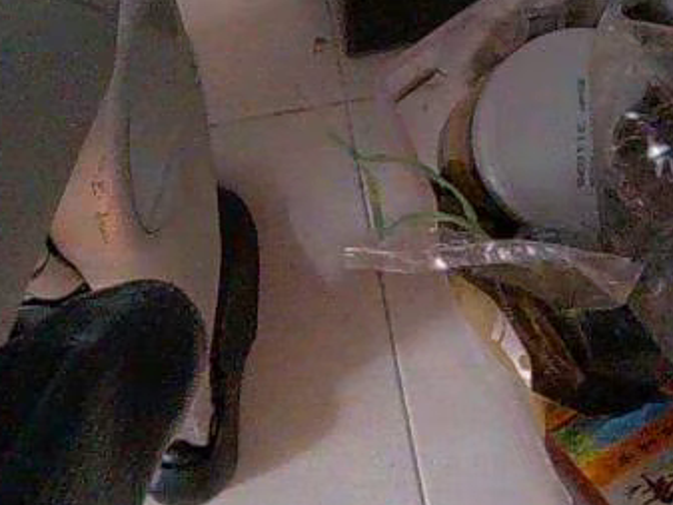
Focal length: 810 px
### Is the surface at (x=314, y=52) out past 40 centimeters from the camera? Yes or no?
Yes.

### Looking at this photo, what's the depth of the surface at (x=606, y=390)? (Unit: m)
It's roughly 0.366 meters from the lens.

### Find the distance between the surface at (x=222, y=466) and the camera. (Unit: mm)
Close to 543 millimeters.

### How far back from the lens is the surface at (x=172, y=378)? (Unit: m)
About 0.098 meters from the camera.

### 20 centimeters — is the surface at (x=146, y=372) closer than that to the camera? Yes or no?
Yes.

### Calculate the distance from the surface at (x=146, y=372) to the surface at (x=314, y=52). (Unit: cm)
roughly 46.0 centimeters

